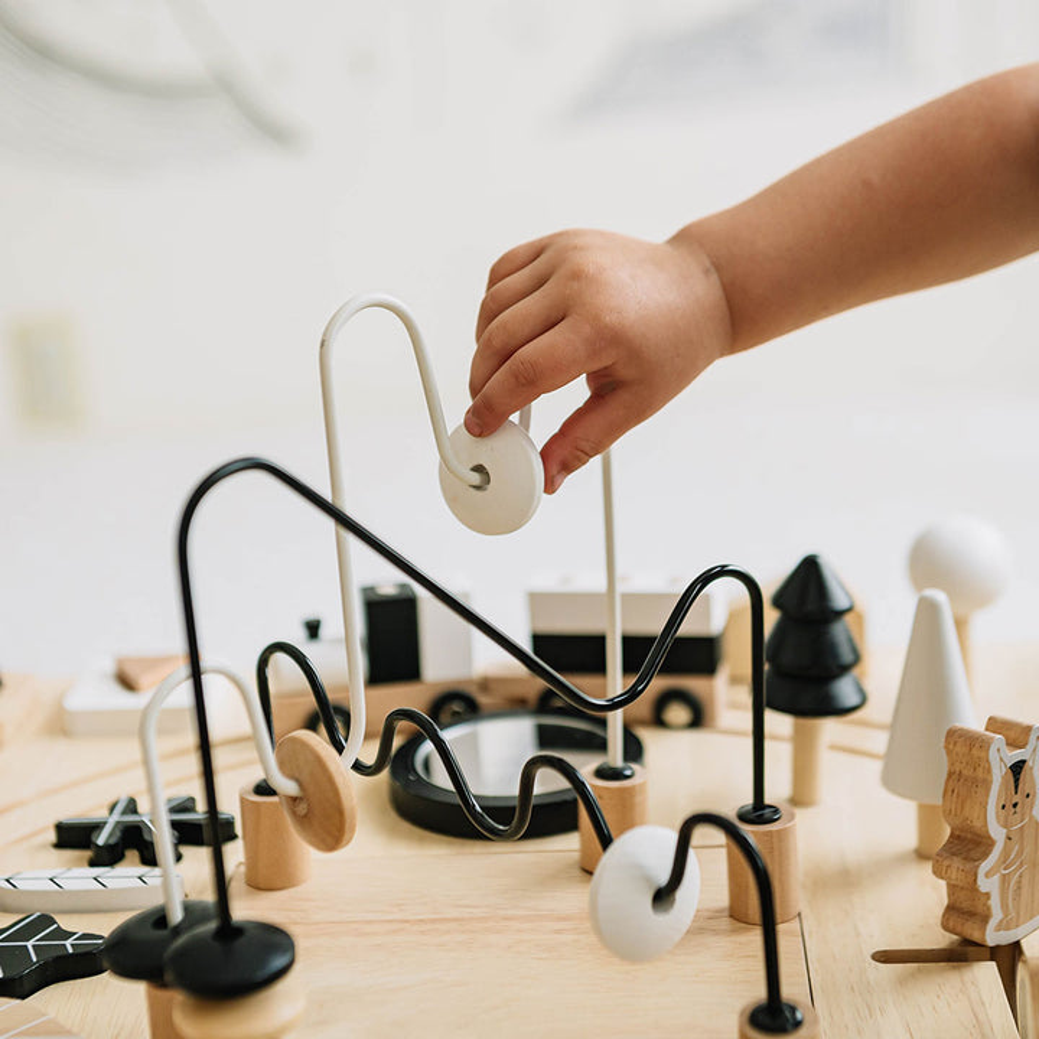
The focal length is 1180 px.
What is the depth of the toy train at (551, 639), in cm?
67.4
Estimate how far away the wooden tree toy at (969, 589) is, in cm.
65.9
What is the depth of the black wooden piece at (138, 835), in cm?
53.8
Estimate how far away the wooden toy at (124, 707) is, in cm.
69.6
